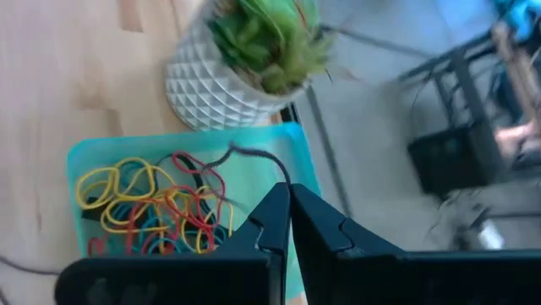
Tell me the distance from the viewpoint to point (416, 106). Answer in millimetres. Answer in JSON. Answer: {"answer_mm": 2743}
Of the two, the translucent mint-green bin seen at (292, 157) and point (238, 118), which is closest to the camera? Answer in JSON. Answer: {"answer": "point (238, 118)"}
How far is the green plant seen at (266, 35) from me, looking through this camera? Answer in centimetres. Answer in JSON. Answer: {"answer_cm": 23.8}
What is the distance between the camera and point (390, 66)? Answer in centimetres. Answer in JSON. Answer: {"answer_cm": 265.3}
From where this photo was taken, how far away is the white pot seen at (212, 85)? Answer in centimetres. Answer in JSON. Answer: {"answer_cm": 25.2}
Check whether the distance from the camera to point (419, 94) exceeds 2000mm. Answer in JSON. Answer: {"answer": true}
